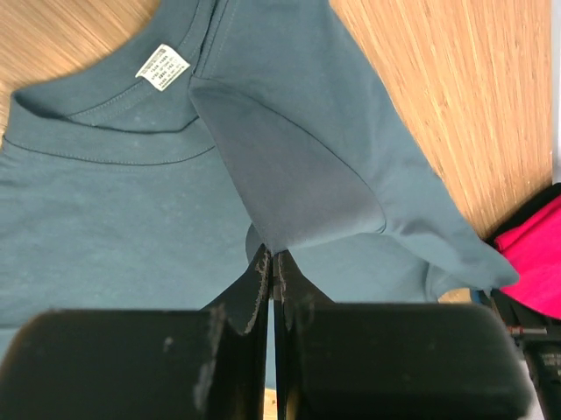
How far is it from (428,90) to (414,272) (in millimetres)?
291

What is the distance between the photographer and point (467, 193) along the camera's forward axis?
0.492 m

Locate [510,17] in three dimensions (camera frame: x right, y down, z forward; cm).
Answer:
(23.8, -20.2, 35.4)

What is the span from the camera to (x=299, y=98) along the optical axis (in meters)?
0.274

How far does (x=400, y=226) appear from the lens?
0.398 meters

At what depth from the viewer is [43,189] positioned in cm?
22.5

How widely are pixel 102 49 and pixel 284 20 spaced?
4.82 inches

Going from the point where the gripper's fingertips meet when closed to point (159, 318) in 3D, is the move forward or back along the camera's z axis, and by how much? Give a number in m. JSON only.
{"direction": "back", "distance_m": 0.116}

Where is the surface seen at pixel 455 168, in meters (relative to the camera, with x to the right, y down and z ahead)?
(0.226, -0.057, 0.445)

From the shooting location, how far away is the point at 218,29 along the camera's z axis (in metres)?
0.226

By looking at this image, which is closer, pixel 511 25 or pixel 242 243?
pixel 242 243

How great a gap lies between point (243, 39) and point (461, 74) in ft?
0.828

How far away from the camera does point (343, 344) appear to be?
3.2 cm

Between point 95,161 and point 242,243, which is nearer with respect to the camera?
point 95,161

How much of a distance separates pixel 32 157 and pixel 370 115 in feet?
0.839

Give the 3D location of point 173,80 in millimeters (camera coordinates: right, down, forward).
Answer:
(-72, -88, 231)

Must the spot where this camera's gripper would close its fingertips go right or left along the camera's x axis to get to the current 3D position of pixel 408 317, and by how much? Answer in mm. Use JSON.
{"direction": "right", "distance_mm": 16}

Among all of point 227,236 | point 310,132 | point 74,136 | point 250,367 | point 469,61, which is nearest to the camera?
point 250,367

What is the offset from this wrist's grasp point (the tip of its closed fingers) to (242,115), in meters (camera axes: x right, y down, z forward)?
(-0.025, -0.087, 0.097)

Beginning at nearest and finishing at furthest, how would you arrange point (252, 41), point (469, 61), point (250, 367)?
1. point (250, 367)
2. point (252, 41)
3. point (469, 61)

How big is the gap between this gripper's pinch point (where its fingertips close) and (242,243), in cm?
18.8

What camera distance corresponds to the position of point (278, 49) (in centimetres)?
25.1

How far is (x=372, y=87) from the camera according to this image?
295mm

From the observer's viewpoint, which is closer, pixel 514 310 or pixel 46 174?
pixel 46 174

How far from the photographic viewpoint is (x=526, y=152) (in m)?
0.514

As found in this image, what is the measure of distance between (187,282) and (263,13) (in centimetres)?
23.5

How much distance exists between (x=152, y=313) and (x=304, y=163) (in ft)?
0.745
